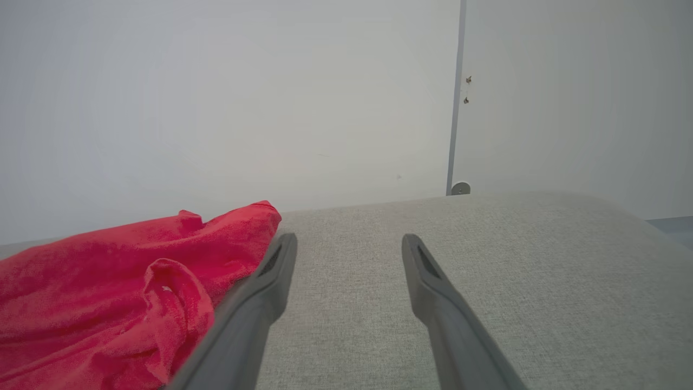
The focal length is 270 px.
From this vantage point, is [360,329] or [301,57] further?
[301,57]

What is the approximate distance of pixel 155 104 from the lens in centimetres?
46.6

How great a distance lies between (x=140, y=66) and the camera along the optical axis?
43.7cm

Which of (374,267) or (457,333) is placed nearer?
(457,333)

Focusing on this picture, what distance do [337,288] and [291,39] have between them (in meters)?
0.393

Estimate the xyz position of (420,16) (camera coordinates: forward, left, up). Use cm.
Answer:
(41.2, -12.0, 28.0)

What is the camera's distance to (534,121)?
51.9 cm

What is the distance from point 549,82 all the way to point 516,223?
0.369 m

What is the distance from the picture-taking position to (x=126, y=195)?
0.549m

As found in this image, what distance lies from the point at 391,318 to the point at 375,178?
1.200 feet

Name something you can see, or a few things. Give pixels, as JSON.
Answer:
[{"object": "garment", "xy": [108, 292]}]

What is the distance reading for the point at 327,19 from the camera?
0.413m

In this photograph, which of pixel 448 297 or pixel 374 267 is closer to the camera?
pixel 448 297

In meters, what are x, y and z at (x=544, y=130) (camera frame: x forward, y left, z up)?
(0.527, -0.403, 0.131)

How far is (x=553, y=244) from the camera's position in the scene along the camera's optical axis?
0.821ft

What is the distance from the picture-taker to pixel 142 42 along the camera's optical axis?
42.2 cm

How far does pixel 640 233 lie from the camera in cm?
25.0

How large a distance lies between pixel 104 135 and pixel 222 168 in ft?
0.738
